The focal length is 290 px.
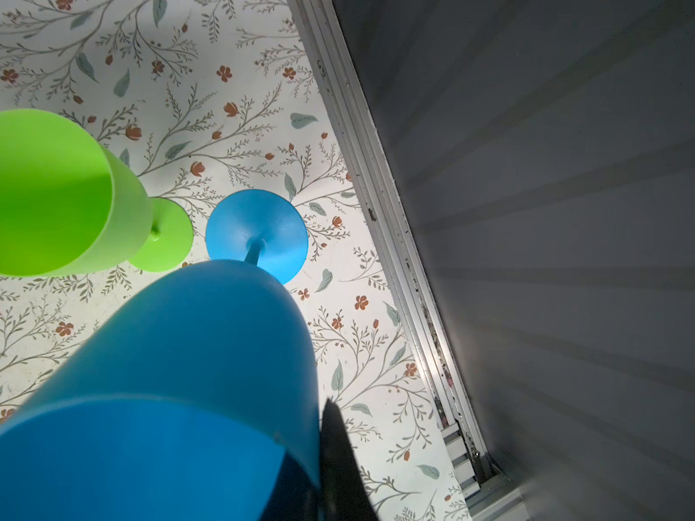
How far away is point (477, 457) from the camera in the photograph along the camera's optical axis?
1.423ft

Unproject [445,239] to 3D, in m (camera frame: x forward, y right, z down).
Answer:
(0.349, 0.111, -0.023)

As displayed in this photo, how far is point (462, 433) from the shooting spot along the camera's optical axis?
401 mm

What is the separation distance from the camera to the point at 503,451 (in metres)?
0.39

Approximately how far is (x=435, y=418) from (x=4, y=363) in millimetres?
458

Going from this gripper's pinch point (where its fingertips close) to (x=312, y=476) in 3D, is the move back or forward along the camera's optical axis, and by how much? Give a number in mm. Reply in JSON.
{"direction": "back", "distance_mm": 35}

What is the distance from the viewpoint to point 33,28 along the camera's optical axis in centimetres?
27.1

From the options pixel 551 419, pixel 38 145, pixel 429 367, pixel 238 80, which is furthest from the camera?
pixel 429 367

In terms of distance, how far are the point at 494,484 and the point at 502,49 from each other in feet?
1.52

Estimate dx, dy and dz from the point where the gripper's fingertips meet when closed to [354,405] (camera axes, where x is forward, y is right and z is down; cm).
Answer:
(24.4, 1.4, 10.6)

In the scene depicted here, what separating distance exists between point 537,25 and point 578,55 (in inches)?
1.26

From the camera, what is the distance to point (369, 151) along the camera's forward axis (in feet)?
1.30

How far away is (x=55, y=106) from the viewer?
275 millimetres

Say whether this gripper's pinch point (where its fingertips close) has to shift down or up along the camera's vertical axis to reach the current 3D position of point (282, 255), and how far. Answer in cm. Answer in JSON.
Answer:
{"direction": "up", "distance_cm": 5.3}

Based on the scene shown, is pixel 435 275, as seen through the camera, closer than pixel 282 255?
No

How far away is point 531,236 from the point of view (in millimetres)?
240

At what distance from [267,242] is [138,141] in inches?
8.74

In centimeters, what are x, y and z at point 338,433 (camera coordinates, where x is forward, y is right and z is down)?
(7.8, -0.3, 4.3)

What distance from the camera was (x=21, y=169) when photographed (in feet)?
0.51

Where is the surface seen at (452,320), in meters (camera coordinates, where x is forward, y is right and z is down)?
(0.398, 0.136, 0.073)

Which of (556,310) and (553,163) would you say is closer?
(553,163)

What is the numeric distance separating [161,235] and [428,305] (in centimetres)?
34.0

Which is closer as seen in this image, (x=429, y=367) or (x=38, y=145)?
(x=38, y=145)

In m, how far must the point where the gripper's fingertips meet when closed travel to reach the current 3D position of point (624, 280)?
0.20

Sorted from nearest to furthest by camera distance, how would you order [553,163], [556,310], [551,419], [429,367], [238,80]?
[553,163], [556,310], [551,419], [238,80], [429,367]

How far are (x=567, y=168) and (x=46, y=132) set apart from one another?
0.31 m

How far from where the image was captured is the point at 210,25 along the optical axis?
12.46 inches
